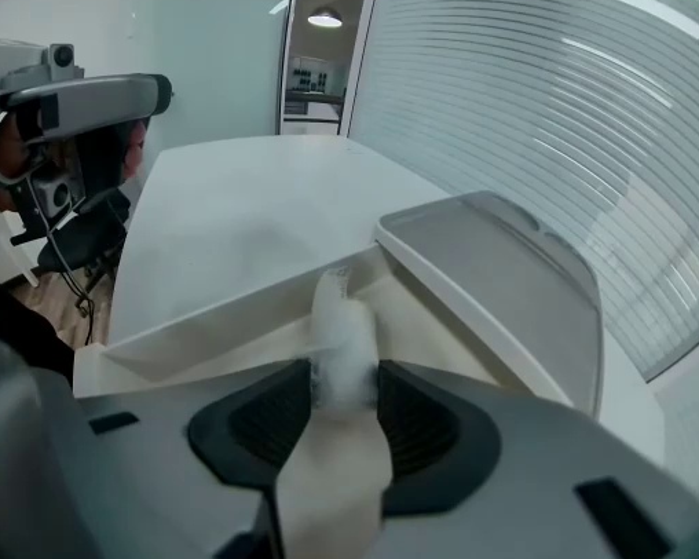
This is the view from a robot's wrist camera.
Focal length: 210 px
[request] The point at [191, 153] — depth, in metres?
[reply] 0.390 metres
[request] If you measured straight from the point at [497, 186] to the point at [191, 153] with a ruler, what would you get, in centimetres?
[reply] 72.8 centimetres
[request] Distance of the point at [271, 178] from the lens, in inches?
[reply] 13.5 inches
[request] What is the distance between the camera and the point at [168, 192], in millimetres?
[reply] 267 millimetres
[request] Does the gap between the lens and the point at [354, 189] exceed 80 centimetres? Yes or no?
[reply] no
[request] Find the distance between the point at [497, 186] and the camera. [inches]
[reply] 14.4 inches
